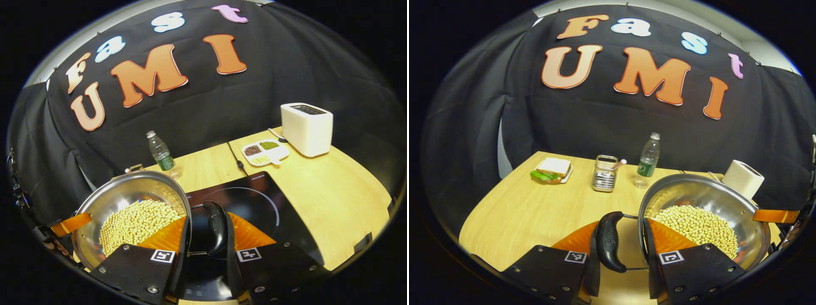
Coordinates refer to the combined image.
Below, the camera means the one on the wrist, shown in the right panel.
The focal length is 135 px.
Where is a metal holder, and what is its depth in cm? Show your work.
Pixel: (604, 173)
Endpoints: (594, 172), (616, 175)
Size in pixels = √((616 − 594)² + (175 − 172)²) = 22 px
Real size ≈ 7.2 cm
Depth = focal length × real size / size in pixels = 135 × 7.2 / 22 = 44.2 cm
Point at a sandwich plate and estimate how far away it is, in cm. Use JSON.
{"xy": [552, 170], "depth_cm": 41.1}
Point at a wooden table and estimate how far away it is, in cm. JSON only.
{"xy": [519, 212], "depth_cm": 25.7}
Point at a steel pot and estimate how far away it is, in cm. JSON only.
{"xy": [715, 199], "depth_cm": 23.9}
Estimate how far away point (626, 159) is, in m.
0.778
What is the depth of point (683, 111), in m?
0.641
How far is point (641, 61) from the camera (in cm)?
50.7
